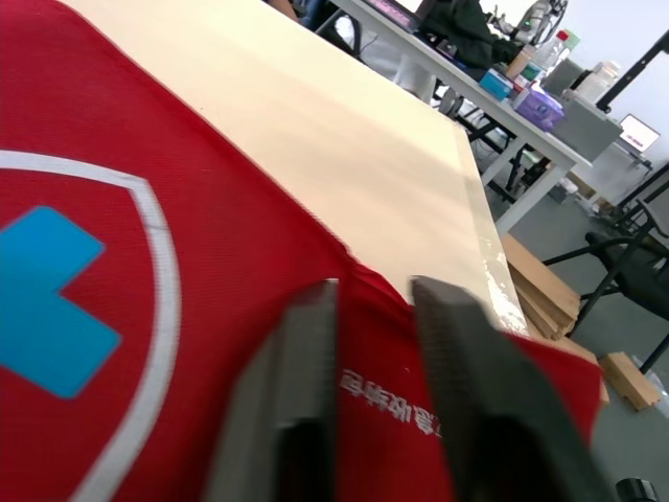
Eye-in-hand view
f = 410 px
20 cm: is the spot at (183, 365) farther than that from the camera? (yes/no)
No
70 cm: is the spot at (382, 117) farther than that from the camera? (yes/no)
No
30 cm: is the spot at (326, 190) farther than that from the camera? (yes/no)
No
60 cm: is the spot at (397, 15) farther than that from the camera? (yes/no)
Yes
40 cm: is the spot at (406, 238) farther than that from the camera? (yes/no)
No
20 cm: is the spot at (299, 226) farther than that from the camera? (yes/no)
No
